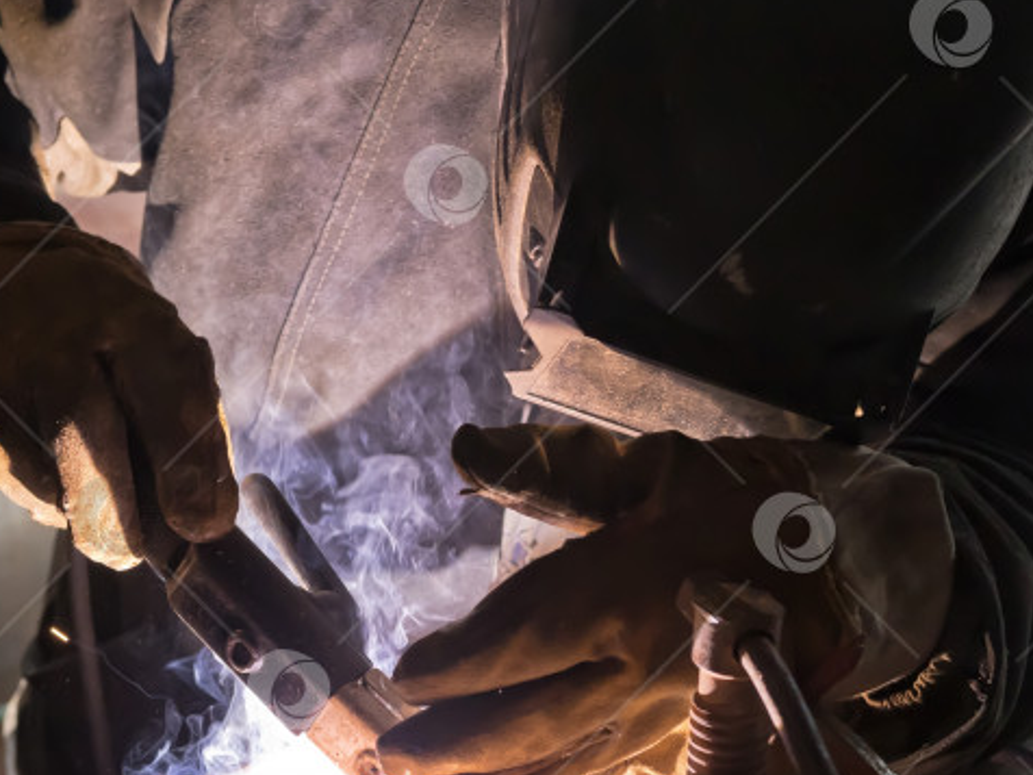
How far is the welding electrode holder at (287, 632) from where the picture was taken? [centimeters]
=> 75.7 cm
depth from camera for the work glove at (626, 621)
[centimeters]
=> 70.2 cm
Which one is more in the foreground, the point at (233, 79) or the hex bolt at (728, 693)?
=> the hex bolt at (728, 693)
I'm checking: the point at (111, 294) further than 100 cm from the camera?
=> no
Can you tell how far the point at (430, 272) is from the camera? [centimeters]
=> 97.9 cm
How far is the point at (94, 1) from me, looking through this camera? [centimeters]
=> 91.8 cm
How distant is the point at (94, 1) from the welding electrode holder at (287, 632)? [centimeters]
=> 37.4 cm
